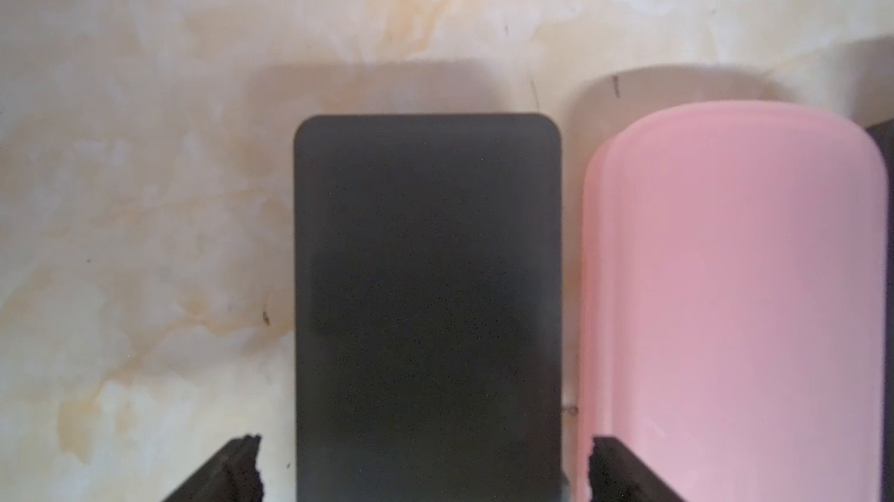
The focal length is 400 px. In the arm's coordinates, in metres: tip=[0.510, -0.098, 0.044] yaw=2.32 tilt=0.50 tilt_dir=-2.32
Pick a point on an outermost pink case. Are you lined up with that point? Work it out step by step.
Outermost pink case: pixel (735, 197)
Spot straight below the gripper: (420, 447)
Error right in the picture ≈ 0.083 m
Error up in the picture ≈ 0.060 m
Picture right, in the arm's axes = (cos(yaw), sin(yaw)) = (cos(2.32), sin(2.32)) = (-0.681, 0.732)
Picture up, in the arm's axes = (-sin(yaw), cos(yaw)) = (-0.732, -0.681)
Move = error right × picture right + error up × picture up = 0.083 × (-0.681, 0.732) + 0.060 × (-0.732, -0.681) = (-0.100, 0.020) m
New position = tip + move = (0.510, -0.098) + (-0.100, 0.020) = (0.410, -0.078) m
Distance to move = √((-0.100)² + 0.020²) = 0.102 m
Lined up (within 0.02 m)? 0.102 ≥ 0.02, so no
